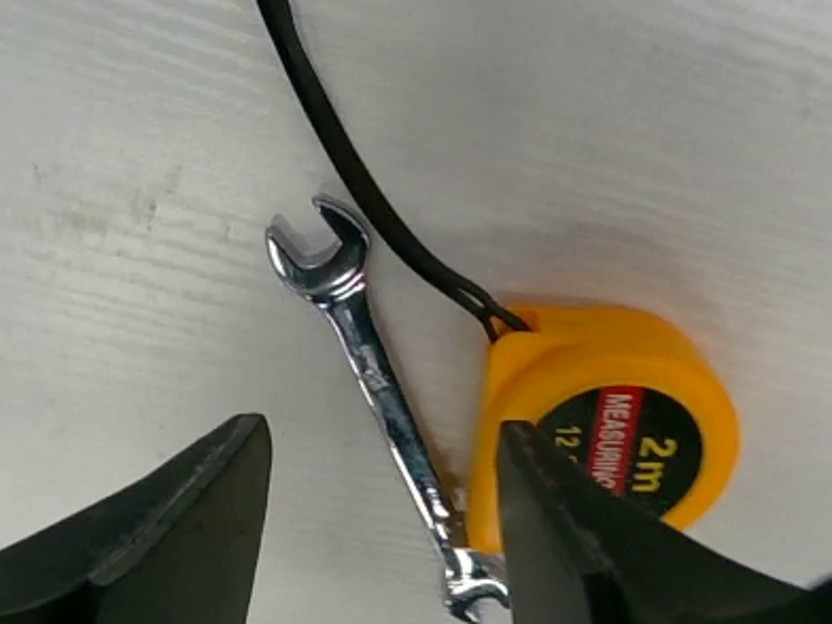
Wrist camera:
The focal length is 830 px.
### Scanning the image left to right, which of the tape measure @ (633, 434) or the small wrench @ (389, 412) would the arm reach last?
The tape measure.

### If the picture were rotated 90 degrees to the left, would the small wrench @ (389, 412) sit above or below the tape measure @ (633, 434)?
Below.

